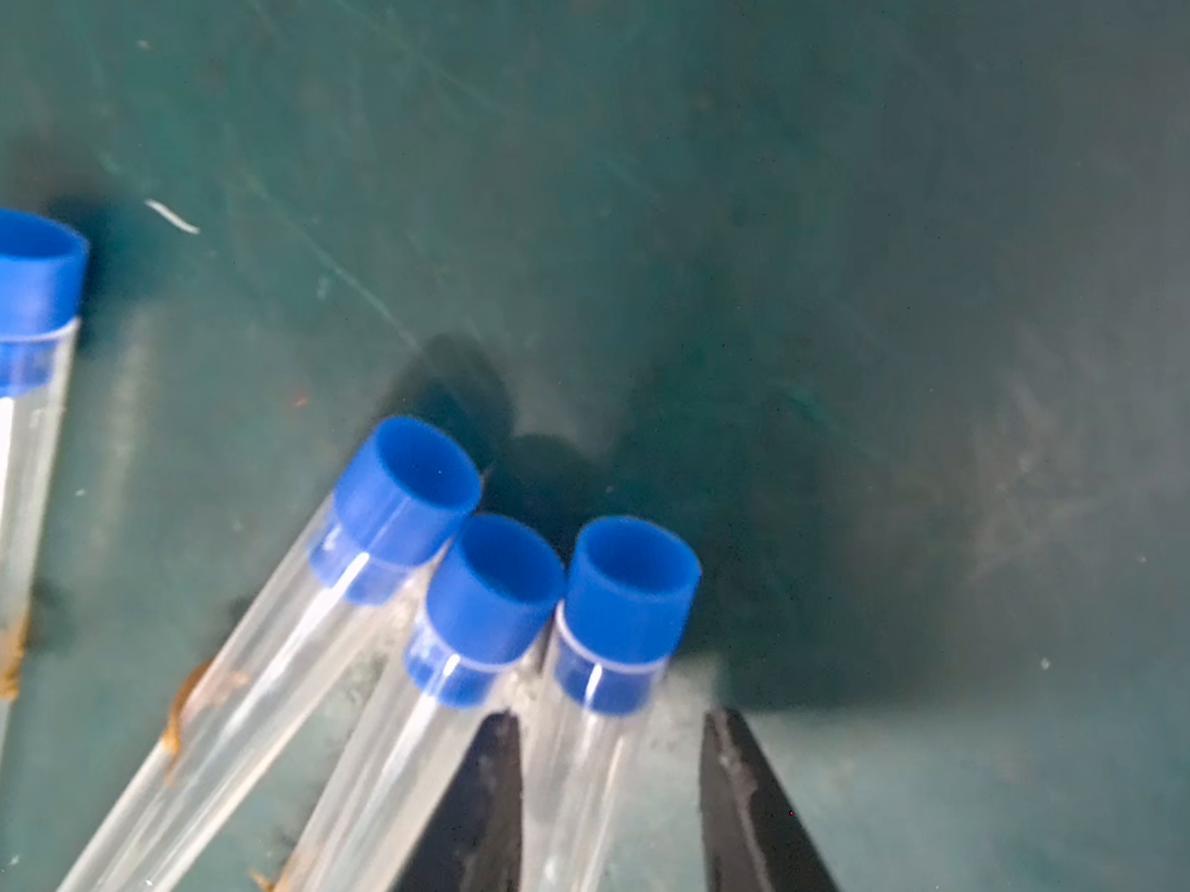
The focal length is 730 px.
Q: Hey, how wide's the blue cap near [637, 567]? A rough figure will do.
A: ~15 mm
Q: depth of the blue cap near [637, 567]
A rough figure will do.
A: ~89 mm
